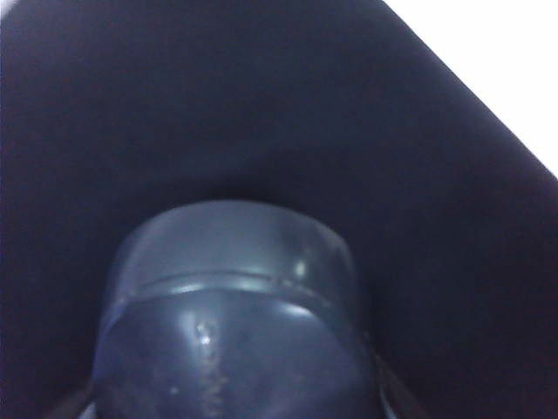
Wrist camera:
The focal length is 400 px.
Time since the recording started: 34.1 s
> how far away is the point located at column 227, row 332 from the camera in this shot
Report lengths in centimeters. Return JSON.
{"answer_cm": 7.5}
> Please compute the straight-line distance between the point at column 106, row 257 and the point at column 100, row 62. Report lengths in centimeters. Return JSON.
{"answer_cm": 5.3}
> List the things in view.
glossy dark rounded object, dark navy surface, bright white area
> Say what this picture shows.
A blurry close-up shows a glossy, dark rounded object in front of a dark navy surface, with a bright white area at the upper right.
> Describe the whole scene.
A dark navy surface fills most of the view, with its straight edge running diagonally against a bright white area at the upper right. At the bottom is a smooth, rounded dark object with shiny highlights and a curved seam across it. The picture is blurry and dimly lit.
> depth from camera for the point at column 432, row 170
Report lengths in centimeters. Return JSON.
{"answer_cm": 11.5}
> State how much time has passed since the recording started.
34.1 s have passed since the recording started.
> Please report the distance between the lens and the point at column 263, row 254. Report lengths in centimeters. Return JSON.
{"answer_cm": 8.3}
